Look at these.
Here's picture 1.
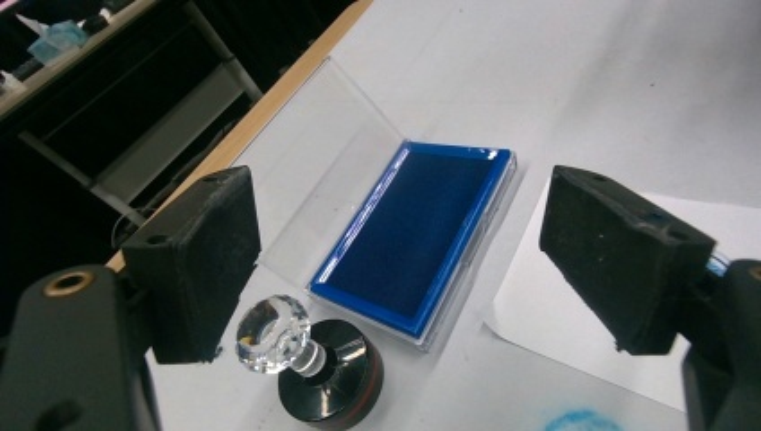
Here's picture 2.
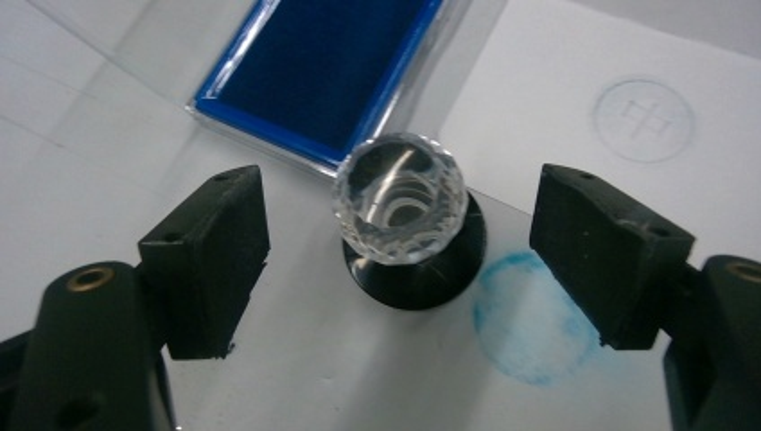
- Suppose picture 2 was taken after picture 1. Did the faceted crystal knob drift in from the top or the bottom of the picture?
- The bottom
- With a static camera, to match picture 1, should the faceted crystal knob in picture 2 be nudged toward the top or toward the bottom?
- Toward the bottom
